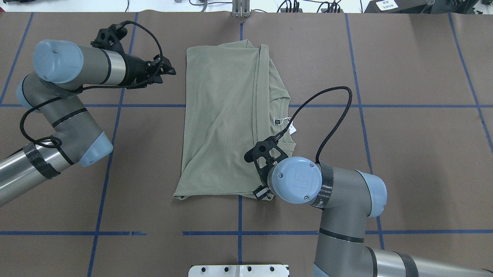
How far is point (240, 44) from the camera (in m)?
0.976
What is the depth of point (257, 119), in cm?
87.2
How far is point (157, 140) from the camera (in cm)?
85.4
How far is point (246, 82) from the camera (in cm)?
92.1
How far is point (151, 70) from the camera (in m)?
0.667
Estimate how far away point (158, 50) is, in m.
0.975
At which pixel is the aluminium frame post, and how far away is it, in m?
(240, 8), 0.992 m
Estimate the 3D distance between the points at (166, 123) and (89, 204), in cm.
32.3
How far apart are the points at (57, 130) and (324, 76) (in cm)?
79.0
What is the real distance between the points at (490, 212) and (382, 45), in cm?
63.3
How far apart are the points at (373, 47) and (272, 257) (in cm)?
80.5
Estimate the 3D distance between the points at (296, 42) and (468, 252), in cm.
83.7
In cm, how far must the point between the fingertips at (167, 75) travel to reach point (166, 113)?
15.5
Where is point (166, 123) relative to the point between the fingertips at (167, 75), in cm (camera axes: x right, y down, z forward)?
-3.1, 13.2, 9.7
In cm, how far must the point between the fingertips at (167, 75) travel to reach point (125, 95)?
22.1
